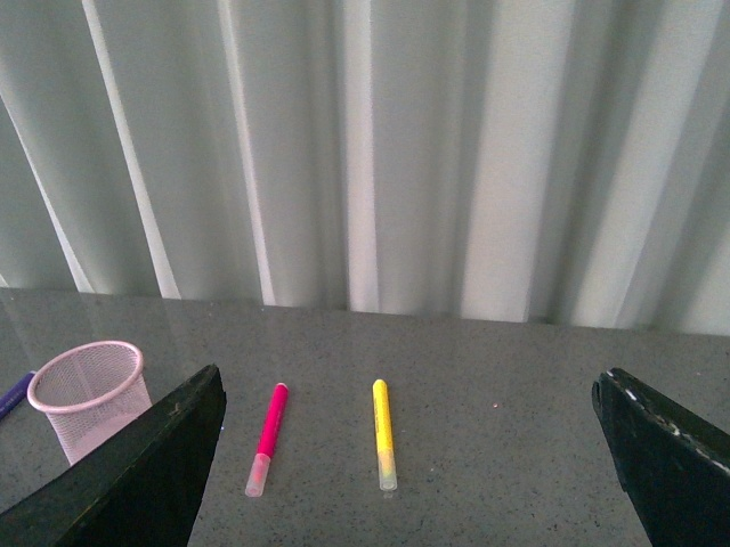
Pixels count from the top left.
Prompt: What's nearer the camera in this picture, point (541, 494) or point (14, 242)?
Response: Point (541, 494).

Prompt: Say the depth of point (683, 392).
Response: 20.1 in.

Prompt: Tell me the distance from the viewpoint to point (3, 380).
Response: 21.3 in.

